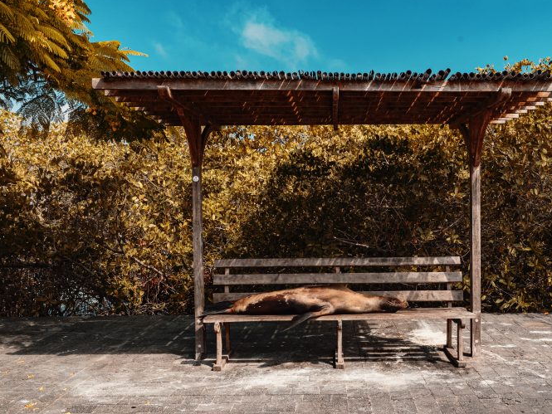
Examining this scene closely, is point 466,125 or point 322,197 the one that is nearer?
point 466,125

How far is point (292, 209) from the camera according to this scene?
7689 millimetres

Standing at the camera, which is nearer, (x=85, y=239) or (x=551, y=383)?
(x=551, y=383)

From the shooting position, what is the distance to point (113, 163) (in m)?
8.58

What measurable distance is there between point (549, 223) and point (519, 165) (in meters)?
1.07

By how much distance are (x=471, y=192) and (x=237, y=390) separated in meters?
3.21

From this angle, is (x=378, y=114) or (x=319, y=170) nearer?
(x=378, y=114)

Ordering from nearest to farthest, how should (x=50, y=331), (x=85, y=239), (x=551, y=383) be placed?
1. (x=551, y=383)
2. (x=50, y=331)
3. (x=85, y=239)

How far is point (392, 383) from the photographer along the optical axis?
4.37 metres

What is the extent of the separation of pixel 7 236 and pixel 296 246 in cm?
455

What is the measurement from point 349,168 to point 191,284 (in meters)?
3.13

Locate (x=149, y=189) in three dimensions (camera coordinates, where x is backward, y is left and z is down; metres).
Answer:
(-8.34, 2.01, -0.28)

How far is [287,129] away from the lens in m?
9.60

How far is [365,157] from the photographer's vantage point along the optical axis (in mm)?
7463

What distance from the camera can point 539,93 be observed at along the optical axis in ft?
15.2

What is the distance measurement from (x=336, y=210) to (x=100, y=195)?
12.3ft

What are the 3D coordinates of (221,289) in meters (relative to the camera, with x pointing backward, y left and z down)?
(-8.11, 0.85, 1.31)

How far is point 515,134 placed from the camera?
23.0 feet

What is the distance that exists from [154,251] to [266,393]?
14.3 ft

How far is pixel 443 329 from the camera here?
629 centimetres

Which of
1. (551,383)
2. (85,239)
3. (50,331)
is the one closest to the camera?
(551,383)

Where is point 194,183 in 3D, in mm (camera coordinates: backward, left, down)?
(-5562, 868, -251)

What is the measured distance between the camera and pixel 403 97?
504cm
